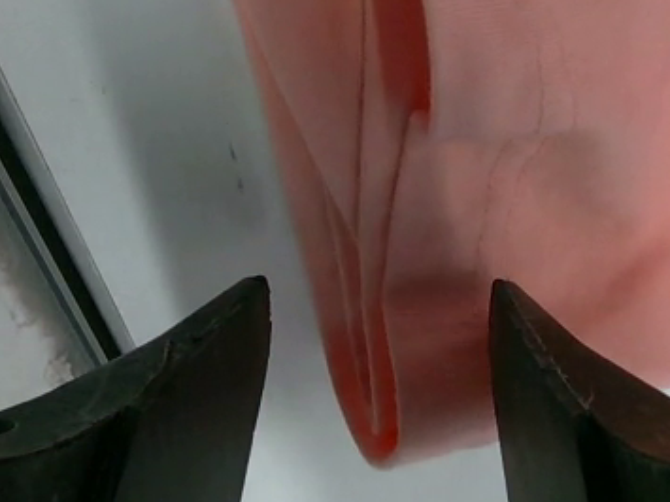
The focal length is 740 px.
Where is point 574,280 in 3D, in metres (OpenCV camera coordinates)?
(0.053, 0.006, 0.160)

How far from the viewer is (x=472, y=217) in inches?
5.81

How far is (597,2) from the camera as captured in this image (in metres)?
0.118

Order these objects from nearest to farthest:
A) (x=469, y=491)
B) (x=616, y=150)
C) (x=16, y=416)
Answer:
(x=16, y=416)
(x=616, y=150)
(x=469, y=491)

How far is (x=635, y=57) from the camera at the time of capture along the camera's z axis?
127 millimetres

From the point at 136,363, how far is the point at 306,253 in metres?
0.063

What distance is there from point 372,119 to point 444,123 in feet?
0.046

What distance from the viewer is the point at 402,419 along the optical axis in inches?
6.67

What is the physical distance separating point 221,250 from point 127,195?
0.023m

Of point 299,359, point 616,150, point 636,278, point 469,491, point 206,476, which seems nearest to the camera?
point 206,476

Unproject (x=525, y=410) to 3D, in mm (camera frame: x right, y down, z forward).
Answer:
(26, 22, 101)

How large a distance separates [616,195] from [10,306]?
12.6 cm

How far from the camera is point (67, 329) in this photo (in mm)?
170

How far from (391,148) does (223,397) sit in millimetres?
54

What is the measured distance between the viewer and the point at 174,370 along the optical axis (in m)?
0.098

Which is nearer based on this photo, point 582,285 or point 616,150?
point 616,150

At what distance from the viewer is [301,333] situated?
7.13 inches

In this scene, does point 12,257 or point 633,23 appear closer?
point 633,23

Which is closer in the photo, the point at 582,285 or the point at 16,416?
the point at 16,416

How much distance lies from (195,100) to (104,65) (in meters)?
0.016

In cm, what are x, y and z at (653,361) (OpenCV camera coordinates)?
(7.4, 2.6, 16.8)

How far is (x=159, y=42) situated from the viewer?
125 mm

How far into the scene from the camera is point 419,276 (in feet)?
0.507
